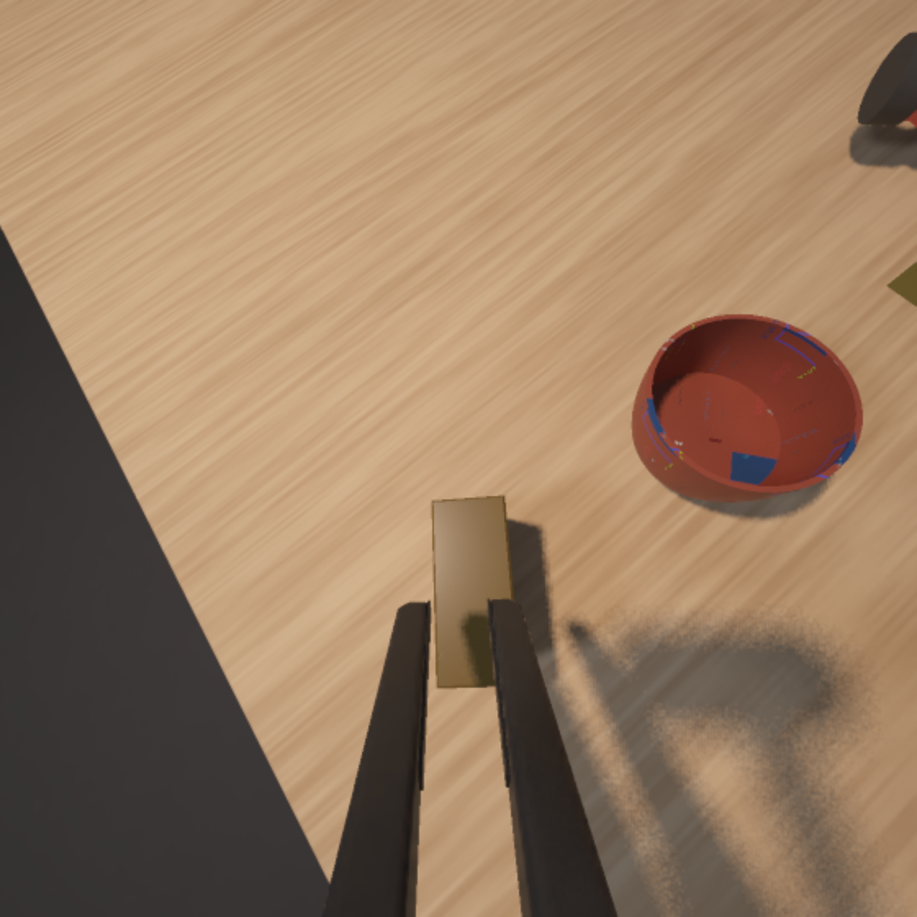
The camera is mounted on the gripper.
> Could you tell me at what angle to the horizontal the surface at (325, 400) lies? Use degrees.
Roughly 0°.
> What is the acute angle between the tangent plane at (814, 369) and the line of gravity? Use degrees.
Roughly 2°.
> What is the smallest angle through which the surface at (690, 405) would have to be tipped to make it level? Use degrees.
Roughly 0°.
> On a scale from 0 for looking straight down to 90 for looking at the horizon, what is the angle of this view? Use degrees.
Roughly 20°.
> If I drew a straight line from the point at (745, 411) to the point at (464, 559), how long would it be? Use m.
Roughly 0.136 metres.
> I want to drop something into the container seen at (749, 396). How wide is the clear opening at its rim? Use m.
Roughly 0.063 metres.
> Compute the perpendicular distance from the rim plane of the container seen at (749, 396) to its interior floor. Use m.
Roughly 0.032 metres.
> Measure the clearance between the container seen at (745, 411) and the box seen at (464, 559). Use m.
Roughly 0.057 metres.
